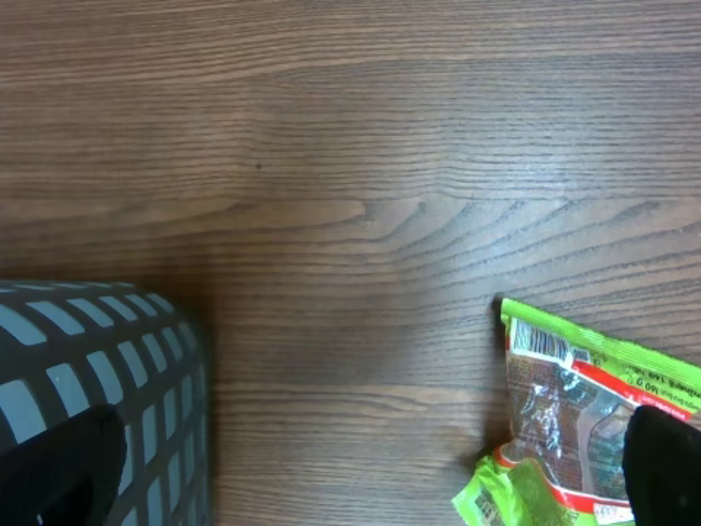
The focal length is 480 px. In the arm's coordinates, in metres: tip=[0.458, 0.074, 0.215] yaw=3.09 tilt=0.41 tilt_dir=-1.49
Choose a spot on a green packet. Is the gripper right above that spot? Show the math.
Green packet: at (584, 374)
Spot straight below the gripper: (384, 299)
Gap right in the image ≈ 0.117 m
Gap up in the image ≈ -0.037 m
Image right, in the arm's axes = (cos(yaw), sin(yaw)) = (cos(3.09), sin(3.09)) = (-0.999, 0.052)
Image up, in the arm's axes = (-sin(yaw), cos(yaw)) = (-0.052, -0.999)
Move = gap right · image right + gap up · image up = 0.117 · (-0.999, 0.052) + (-0.037) · (-0.052, -0.999) = (-0.115, 0.043) m
Goal = tip + move = (0.458, 0.074) + (-0.115, 0.043) = (0.343, 0.117) m
Distance to move = √((-0.115)² + 0.043²) = 0.123 m
Lined up (within 0.02 m)? 0.123 ≥ 0.02, so no
